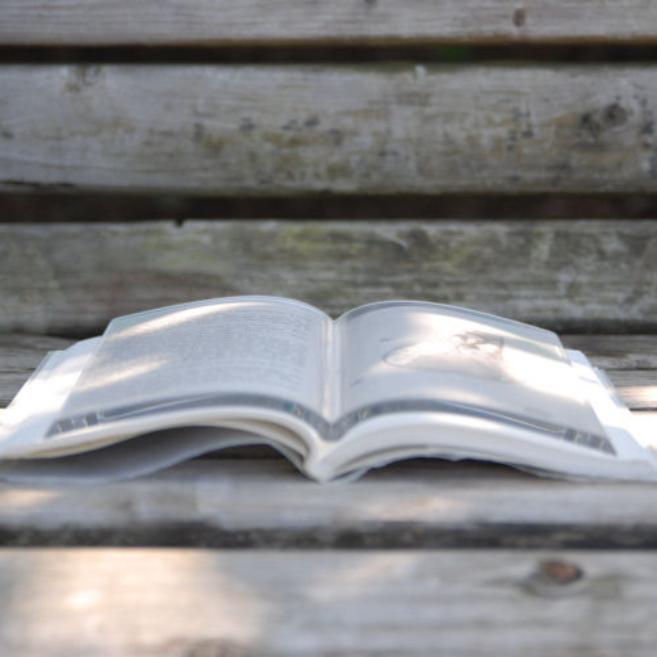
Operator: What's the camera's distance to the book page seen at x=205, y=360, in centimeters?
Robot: Depth: 49.6 cm.
